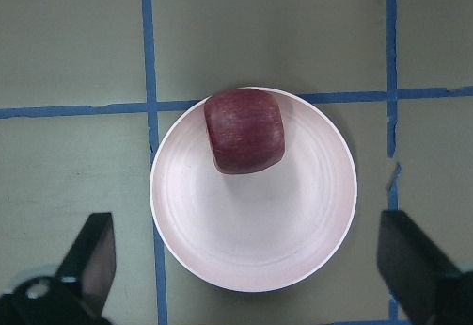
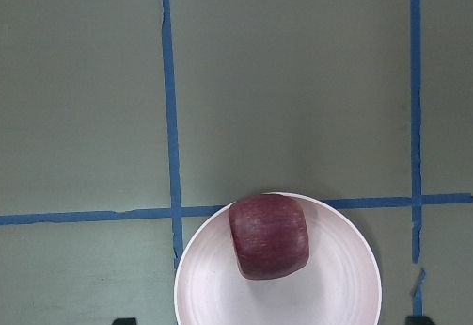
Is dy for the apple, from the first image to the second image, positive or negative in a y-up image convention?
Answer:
negative
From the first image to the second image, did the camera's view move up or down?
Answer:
up
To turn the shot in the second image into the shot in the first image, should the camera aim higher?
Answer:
no
